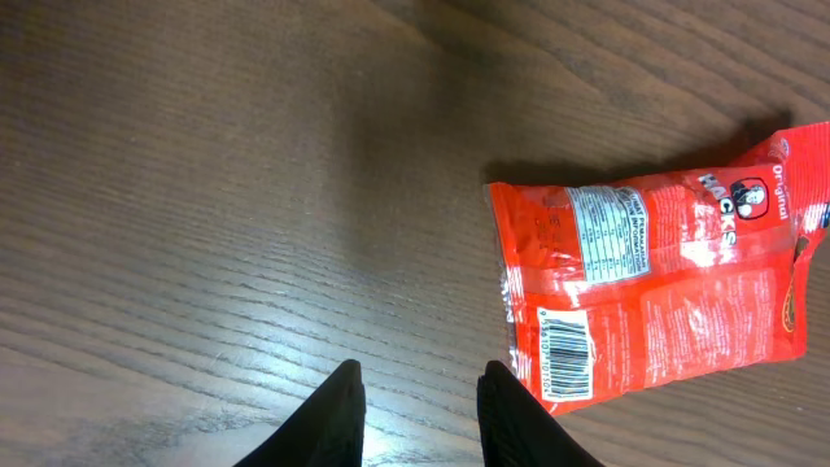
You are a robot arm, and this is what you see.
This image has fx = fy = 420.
<question>In standard image coordinates, is the x value of the red snack bag at [658, 260] less than half the image width?</question>
<answer>No</answer>
<question>If I push the white barcode label at [566, 344] from its left side, will it move toward the centre or away from the centre of the photo?</question>
<answer>Away from the centre</answer>
